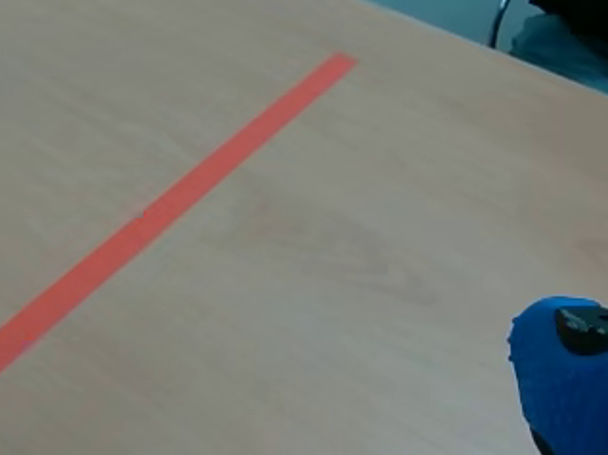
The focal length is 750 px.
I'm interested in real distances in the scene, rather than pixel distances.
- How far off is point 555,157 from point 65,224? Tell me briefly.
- 329 millimetres
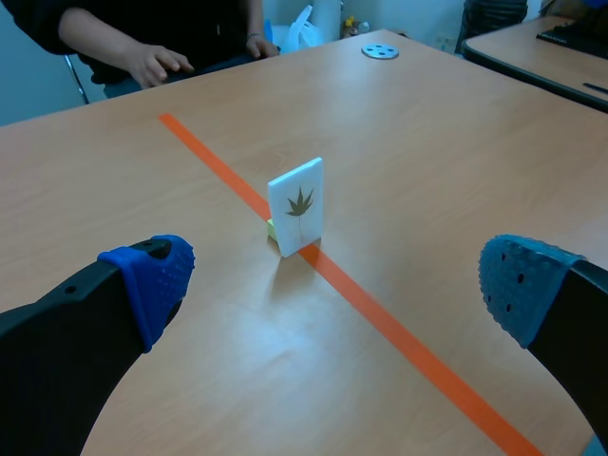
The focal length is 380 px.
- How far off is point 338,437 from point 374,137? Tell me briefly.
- 377 millimetres
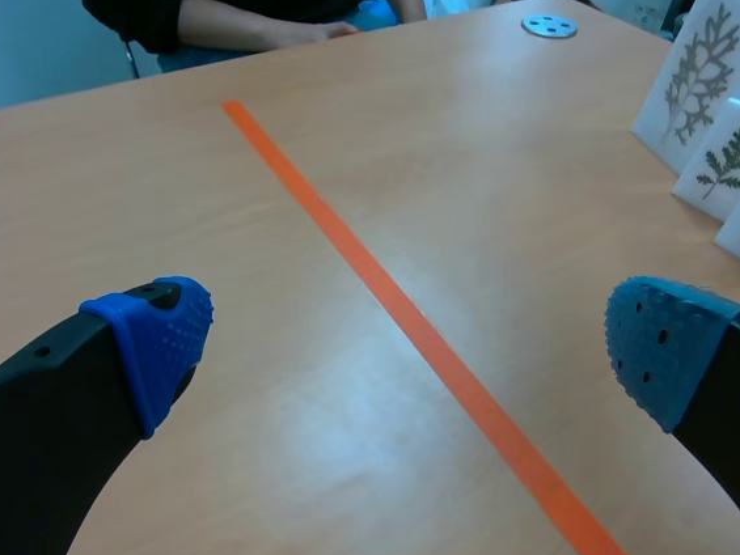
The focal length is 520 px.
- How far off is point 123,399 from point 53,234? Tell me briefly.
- 352 millimetres
